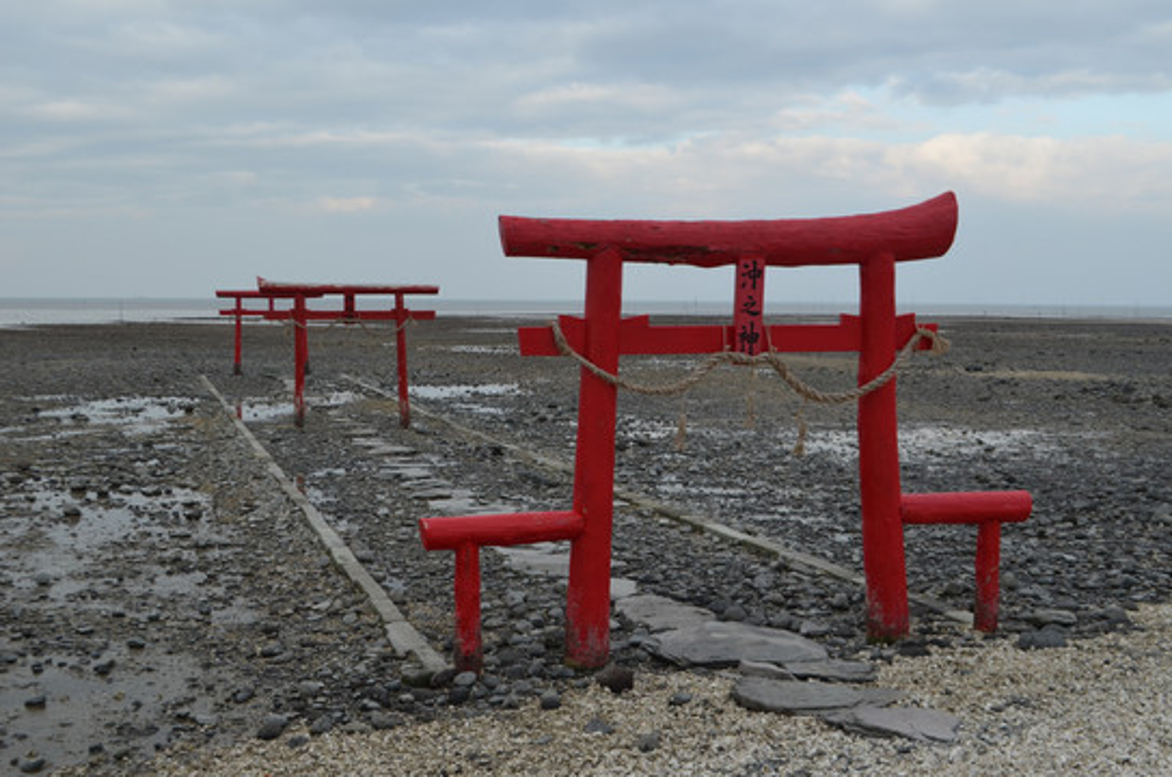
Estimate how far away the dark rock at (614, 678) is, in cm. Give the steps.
Opposite edges: (595, 678), (634, 678)
True size ~ 20.4 cm
Size in pixels = 634 - 595 = 39 px
Focal length ~ 1010 px
Depth = focal length * true size / size in pixels = 1010 * 20.4 / 39 = 528.3 cm
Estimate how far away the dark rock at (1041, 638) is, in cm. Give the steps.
Opposite edges: (1016, 641), (1066, 637)
True size ~ 29.4 cm
Size in pixels = sqrt((1066 - 1016)**2 + (641 - 637)**2) = 50 px
Depth = focal length * true size / size in pixels = 1010 * 29.4 / 50 = 593.9 cm
